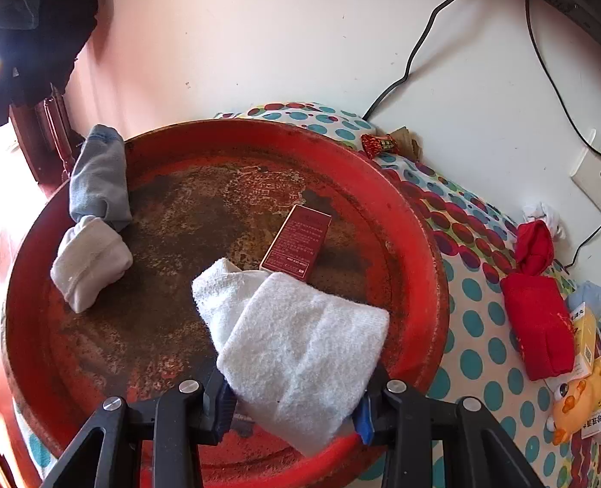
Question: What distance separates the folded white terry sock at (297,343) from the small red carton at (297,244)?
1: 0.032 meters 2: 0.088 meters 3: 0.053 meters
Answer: 2

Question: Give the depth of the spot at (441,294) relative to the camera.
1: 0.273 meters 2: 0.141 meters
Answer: 2

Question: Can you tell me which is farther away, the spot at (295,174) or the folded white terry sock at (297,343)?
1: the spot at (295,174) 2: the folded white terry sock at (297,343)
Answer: 1

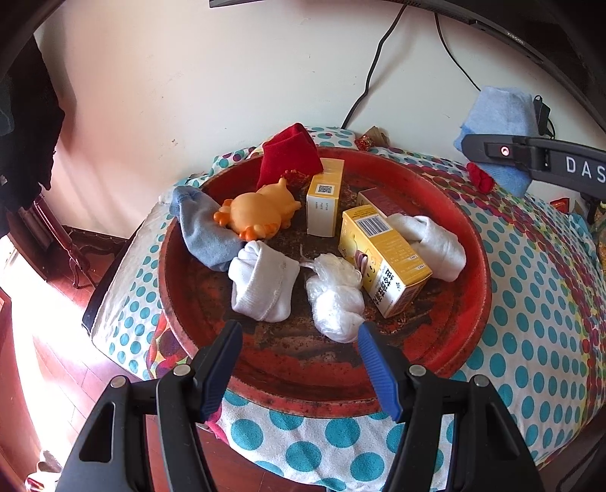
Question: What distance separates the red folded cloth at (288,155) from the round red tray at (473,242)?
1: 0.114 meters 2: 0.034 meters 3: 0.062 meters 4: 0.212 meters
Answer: 4

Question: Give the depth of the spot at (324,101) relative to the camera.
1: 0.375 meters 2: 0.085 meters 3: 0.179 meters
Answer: 1

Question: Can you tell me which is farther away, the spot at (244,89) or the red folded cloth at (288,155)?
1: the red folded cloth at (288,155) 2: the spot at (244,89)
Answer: 2

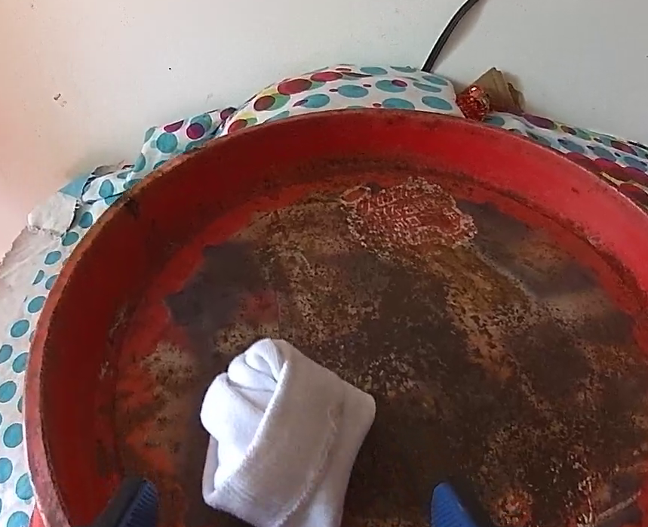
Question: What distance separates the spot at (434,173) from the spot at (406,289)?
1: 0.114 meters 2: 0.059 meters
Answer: 1

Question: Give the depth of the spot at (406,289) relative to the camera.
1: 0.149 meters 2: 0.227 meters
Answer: 2

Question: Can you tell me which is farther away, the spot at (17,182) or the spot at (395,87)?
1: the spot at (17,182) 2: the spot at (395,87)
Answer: 1

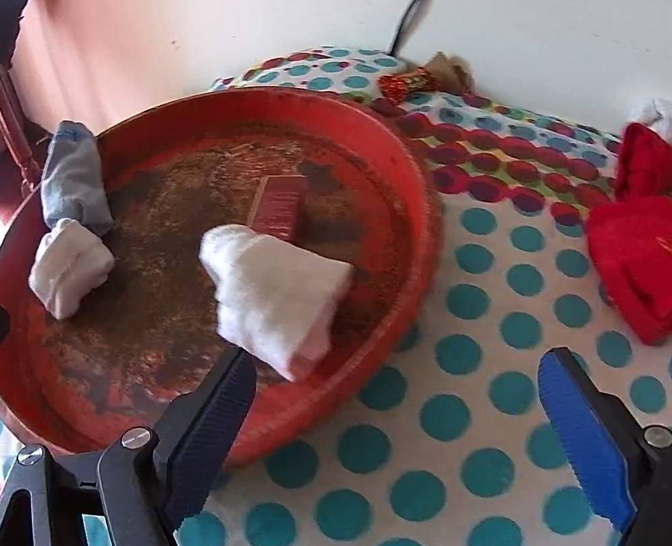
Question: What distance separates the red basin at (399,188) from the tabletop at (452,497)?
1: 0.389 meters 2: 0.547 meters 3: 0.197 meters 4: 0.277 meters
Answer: 3

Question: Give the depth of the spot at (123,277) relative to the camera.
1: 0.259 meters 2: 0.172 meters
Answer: 1

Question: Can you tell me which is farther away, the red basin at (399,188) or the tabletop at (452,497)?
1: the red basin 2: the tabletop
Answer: 1

